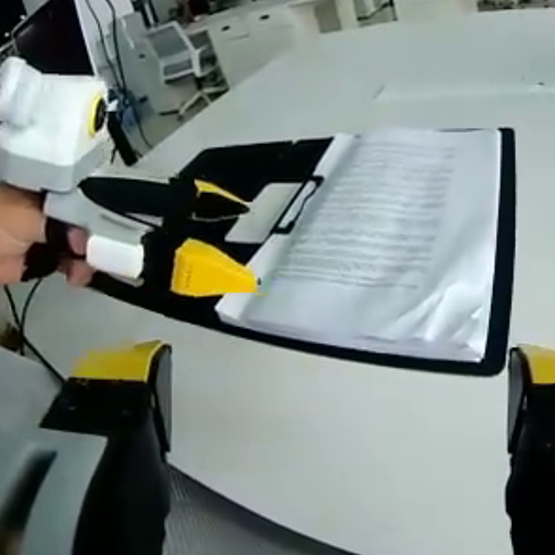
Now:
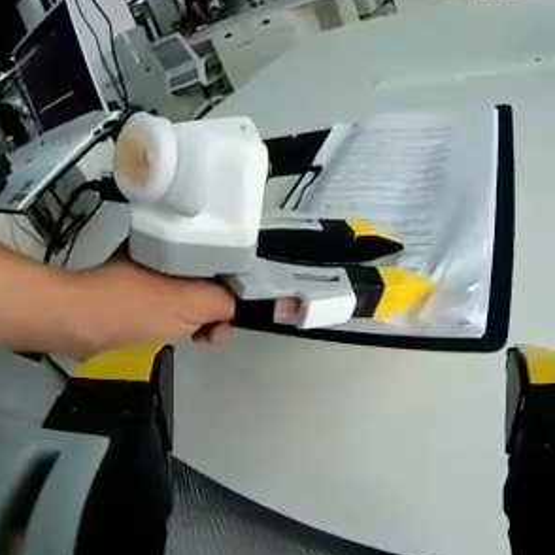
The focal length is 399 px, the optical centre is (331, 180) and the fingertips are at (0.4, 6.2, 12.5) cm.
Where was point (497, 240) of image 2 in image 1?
[497, 265]
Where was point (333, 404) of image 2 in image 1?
[331, 418]
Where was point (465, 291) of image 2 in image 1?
[466, 317]
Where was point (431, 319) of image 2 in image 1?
[430, 341]
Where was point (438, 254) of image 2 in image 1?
[438, 272]
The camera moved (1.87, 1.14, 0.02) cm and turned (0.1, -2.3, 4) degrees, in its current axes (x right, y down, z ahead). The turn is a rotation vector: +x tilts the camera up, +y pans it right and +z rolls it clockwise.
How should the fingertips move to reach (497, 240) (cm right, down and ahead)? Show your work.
Match in image 1: (497, 265)
Lens distortion: too large to triangulate
Depth ~ 27.4 cm
Right of the camera ~ 12.2 cm
Down from the camera ~ 4.5 cm
From the fingertips = (right, down, depth) - fingertips = (12.2, 4.5, 27.4) - (0.4, 6.2, 12.5) = (11.8, -1.7, 14.9) cm
Between the fingers? no
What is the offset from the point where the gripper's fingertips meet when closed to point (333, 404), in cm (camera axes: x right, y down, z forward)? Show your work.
Match in image 1: (331, 418)
Lens distortion: too large to triangulate
Depth ~ 21.5 cm
Right of the camera ~ 0.1 cm
Down from the camera ~ 13.7 cm
From the fingertips = (right, down, depth) - fingertips = (0.1, 13.7, 21.5) - (0.4, 6.2, 12.5) = (-0.3, 7.5, 9.0) cm
Between the fingers? no
